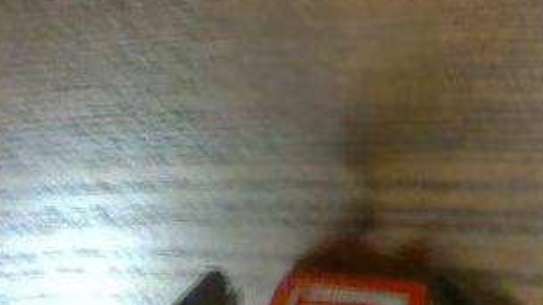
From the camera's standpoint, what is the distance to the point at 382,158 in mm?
107

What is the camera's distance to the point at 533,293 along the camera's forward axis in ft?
0.359

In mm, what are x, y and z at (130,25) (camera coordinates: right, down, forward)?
(-27, -25, 112)

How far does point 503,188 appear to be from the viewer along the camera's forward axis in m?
0.103

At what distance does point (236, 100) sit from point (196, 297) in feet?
0.132

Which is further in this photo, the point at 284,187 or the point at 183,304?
the point at 284,187

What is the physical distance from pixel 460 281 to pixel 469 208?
0.054 ft

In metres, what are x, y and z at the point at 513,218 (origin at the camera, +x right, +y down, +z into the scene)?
(0.045, 0.012, 0.104)

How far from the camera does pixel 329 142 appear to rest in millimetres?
109

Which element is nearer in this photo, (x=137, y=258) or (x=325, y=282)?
(x=325, y=282)

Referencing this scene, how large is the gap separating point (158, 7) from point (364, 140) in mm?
46

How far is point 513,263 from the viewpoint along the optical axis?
0.108m

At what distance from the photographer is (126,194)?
12.9cm

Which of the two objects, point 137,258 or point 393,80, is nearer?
point 393,80

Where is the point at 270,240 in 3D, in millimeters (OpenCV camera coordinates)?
(0, 18, 123)

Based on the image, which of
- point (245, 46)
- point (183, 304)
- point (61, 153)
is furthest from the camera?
point (61, 153)

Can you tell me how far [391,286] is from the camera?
0.354 ft

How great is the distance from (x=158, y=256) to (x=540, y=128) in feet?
0.277

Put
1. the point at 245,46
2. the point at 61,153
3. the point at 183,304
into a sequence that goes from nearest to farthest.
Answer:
the point at 183,304 → the point at 245,46 → the point at 61,153

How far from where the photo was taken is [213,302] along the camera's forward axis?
0.279 ft

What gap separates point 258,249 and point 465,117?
0.052 m

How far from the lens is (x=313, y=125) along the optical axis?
109mm

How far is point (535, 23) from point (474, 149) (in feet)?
0.081
